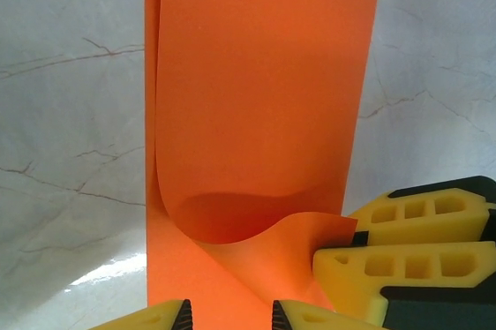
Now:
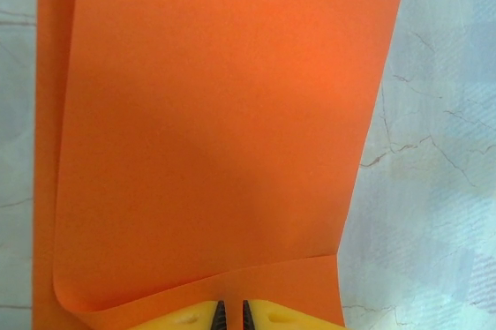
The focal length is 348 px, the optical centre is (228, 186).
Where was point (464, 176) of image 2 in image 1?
[469, 122]
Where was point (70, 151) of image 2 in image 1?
[167, 117]
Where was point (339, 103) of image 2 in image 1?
[337, 72]
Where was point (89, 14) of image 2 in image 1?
[172, 39]
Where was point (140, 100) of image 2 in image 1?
[202, 84]
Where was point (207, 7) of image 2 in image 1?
[237, 21]
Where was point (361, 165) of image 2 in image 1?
[360, 116]
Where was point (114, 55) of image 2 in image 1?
[186, 59]
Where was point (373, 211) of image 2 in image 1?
[376, 153]
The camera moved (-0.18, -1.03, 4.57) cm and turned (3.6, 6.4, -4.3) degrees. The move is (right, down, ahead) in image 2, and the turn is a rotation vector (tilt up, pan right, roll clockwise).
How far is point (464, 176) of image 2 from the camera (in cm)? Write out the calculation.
In image 1: (469, 122)
Lens distortion: small
With the camera's turn undone = (469, 122) rotated by (-3.6, -6.4, 4.3) degrees = (417, 163)
Shift in x = 417 − 464 = -47 px
Pixels from centre = 417 − 228 = 189 px
Depth = (focal length × move right − pixels from centre × move ahead) ÷ shift = (348 × (-0.18) − 189 × 4.57) ÷ (-47) = (-62.64 − 863.73) ÷ (-47) = -926.37 ÷ (-47) = 19.7 cm
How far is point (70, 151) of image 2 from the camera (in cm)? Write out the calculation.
In image 1: (167, 117)
Lens distortion: small
With the camera's turn undone = (167, 117) rotated by (-3.6, -6.4, 4.3) degrees = (132, 132)
Shift in x = 132 − 70 = 62 px
Pixels from centre = 132 − 228 = -96 px
Depth = (focal length × move right − pixels from centre × move ahead) ÷ shift = (348 × (-0.18) − (-96) × 4.57) ÷ 62 = (-62.64 − (-438.72)) ÷ 62 = 376.08 ÷ 62 = 6.1 cm
